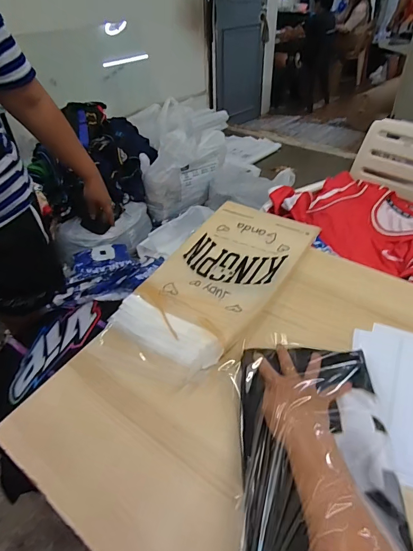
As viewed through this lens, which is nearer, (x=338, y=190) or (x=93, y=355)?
(x=93, y=355)

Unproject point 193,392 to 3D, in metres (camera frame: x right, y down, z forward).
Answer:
(-0.019, 0.172, 0.532)

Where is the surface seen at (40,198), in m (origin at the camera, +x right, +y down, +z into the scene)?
(-0.729, -0.336, 1.590)

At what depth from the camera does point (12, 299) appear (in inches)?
35.54

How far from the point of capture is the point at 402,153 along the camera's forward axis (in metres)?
0.984

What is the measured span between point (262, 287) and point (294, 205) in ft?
1.146

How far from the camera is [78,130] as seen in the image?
170.3cm

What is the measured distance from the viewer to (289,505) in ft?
1.160

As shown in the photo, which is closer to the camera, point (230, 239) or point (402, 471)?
point (402, 471)

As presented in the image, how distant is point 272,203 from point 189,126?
1541mm

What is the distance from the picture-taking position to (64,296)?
156.4cm

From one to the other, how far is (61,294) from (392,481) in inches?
56.08

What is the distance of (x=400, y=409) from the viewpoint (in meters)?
0.481

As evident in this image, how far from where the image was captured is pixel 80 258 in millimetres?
1699

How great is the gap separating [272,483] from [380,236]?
702 mm

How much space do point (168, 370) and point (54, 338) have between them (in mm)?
424

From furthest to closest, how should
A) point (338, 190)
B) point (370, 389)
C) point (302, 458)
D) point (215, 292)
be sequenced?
point (338, 190) > point (215, 292) > point (370, 389) > point (302, 458)

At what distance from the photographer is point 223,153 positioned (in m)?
2.059

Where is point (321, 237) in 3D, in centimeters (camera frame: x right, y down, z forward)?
(29.7, -9.9, 93.8)

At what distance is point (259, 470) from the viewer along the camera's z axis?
39.3 cm

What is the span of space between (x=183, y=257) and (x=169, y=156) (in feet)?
4.185

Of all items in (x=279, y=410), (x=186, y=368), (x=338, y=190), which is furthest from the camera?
(x=338, y=190)
